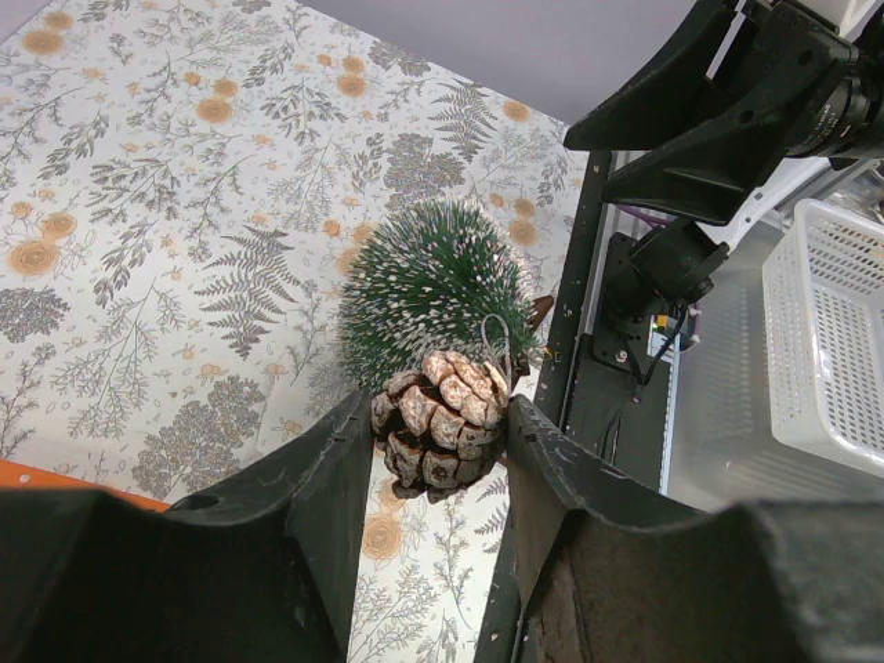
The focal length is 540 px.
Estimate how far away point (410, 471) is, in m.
0.132
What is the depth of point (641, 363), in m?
0.641
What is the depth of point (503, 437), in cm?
13.6
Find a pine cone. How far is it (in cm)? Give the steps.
Position in the image: (437, 415)
Edges: (422, 365), (467, 485)
Apparent size = √((467 - 422)² + (485 - 365)²) = 128 px
Actual size ≈ 3.2 cm
Depth = focal length · actual size / apparent size = 540 · 3.2 / 128 = 13.5 cm
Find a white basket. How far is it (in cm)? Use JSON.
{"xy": [823, 272], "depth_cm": 77.1}
